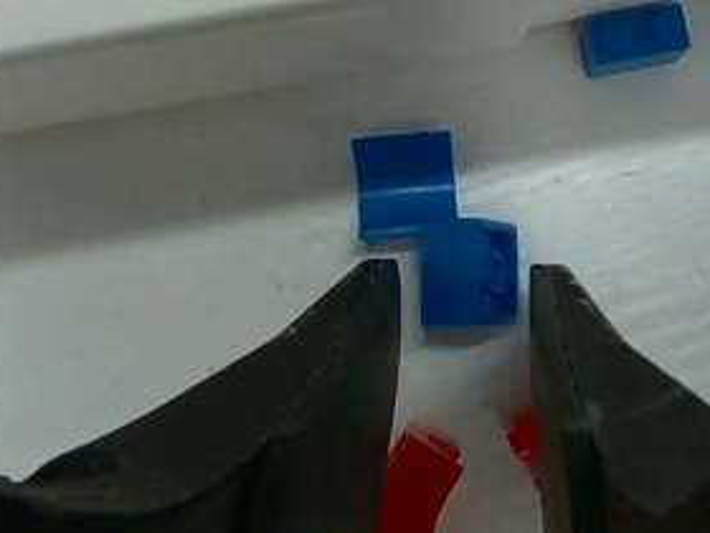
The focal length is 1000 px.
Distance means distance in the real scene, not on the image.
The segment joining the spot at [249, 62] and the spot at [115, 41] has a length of 0.033 meters.
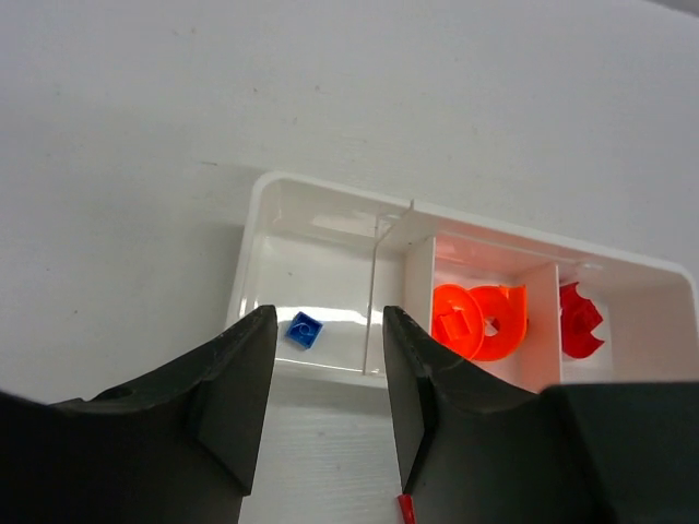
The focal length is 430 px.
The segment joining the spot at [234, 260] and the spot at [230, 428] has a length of 0.175 meters.
